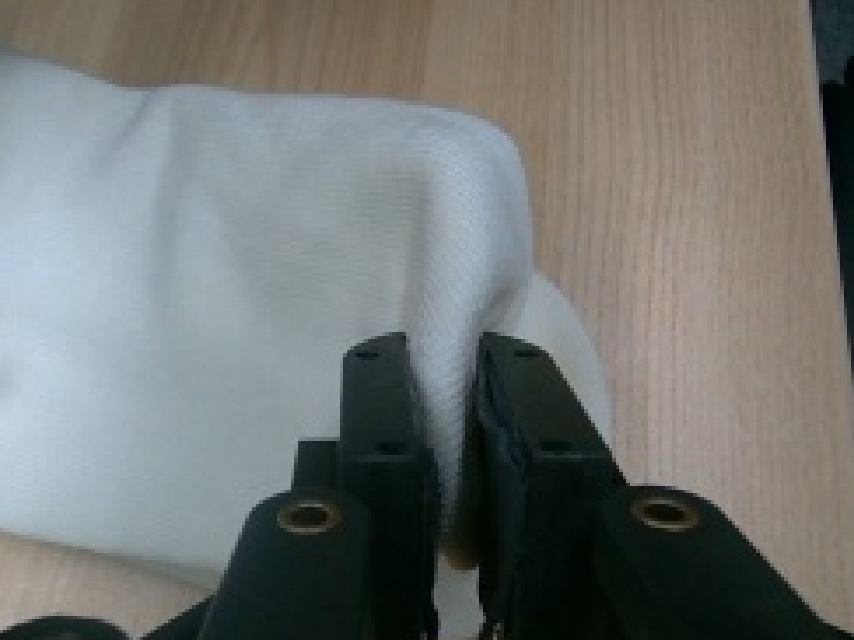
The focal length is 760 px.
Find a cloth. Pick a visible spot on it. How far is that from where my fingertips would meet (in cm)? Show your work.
Where the fingertips would meet: pixel (456, 433), depth ≈ 11.2 cm
Cloth: pixel (96, 260), depth ≈ 13.4 cm
Forward = object depth − fingertip depth = 13.4 − 11.2 = 2.2 cm
Right of the fingertips ≈ -6.2 cm
Down from the fingertips ≈ -3.0 cm
Total distance = √(forward² + right² + down²) = √(2.2² + (-6.2)² + (-3.0)²) = 7.2 cm
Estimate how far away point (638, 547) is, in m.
0.070
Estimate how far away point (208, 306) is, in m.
0.128
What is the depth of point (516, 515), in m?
0.083
